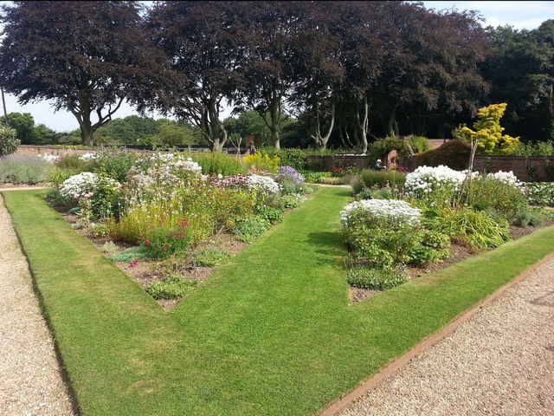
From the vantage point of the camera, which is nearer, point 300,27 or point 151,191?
point 151,191

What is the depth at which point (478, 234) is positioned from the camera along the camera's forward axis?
6.95 meters

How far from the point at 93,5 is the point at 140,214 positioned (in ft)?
88.1

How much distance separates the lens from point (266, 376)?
9.76 feet

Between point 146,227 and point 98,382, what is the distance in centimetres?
361

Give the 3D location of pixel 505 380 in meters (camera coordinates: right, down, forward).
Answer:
(1.84, 1.39, 3.09)

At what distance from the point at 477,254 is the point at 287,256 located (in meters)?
3.24

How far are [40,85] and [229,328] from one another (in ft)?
97.5

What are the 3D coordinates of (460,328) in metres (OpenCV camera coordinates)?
(1.90, 1.25, 3.98)

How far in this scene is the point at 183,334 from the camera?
142 inches

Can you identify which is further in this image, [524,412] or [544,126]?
[544,126]

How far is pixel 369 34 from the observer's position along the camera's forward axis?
91.5 ft

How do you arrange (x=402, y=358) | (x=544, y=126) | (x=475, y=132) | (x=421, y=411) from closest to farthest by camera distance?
(x=421, y=411) < (x=402, y=358) < (x=475, y=132) < (x=544, y=126)

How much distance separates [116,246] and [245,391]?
455 cm

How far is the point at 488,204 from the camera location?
820 centimetres

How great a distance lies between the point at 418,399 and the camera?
112 inches

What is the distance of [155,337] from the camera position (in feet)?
11.6

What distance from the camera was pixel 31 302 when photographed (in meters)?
4.46

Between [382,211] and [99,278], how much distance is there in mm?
4193

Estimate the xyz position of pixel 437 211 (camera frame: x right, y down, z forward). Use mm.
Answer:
(3128, 59, 7480)

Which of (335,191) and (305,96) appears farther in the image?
(305,96)

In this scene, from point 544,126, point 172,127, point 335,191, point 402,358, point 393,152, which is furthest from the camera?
point 172,127

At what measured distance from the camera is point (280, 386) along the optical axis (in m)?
2.86
